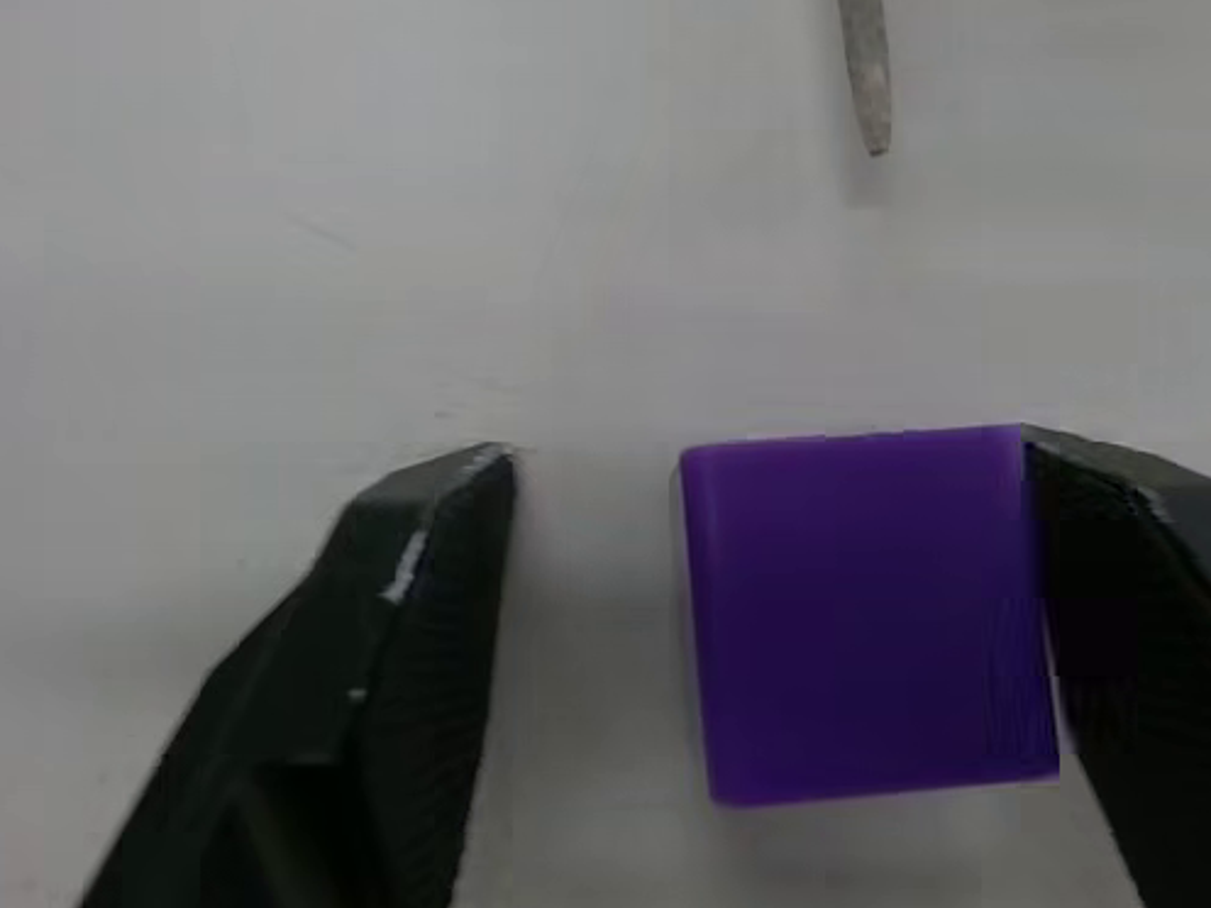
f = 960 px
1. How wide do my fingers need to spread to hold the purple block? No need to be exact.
About 3 centimeters, judging by the image.
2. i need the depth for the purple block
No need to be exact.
The depth is 8 centimeters.
